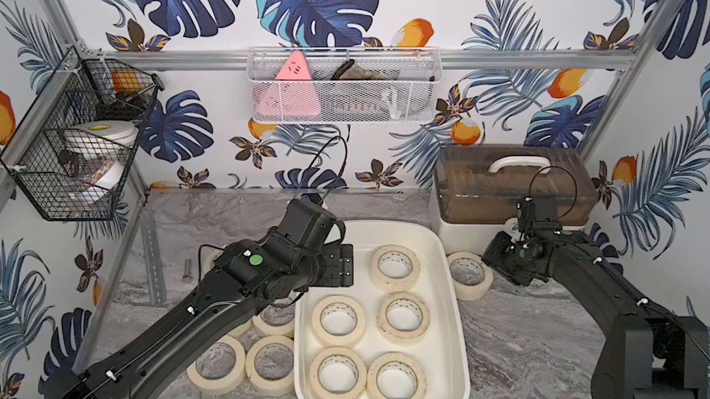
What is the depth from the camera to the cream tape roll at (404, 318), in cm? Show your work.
Edge pixels: (385, 299), (422, 336)
Real size: about 11.1 cm
Apparent size = sqrt((422 - 385)^2 + (336 - 299)^2) = 52 px
Focal length: about 440 px
Depth = focal length * real size / apparent size = 440 * 11.1 / 52 = 93.9 cm
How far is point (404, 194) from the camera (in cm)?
123.8
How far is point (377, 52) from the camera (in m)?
0.952
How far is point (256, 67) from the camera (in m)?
0.947
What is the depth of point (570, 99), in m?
1.040
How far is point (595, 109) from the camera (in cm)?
106.1
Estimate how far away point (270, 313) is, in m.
1.000
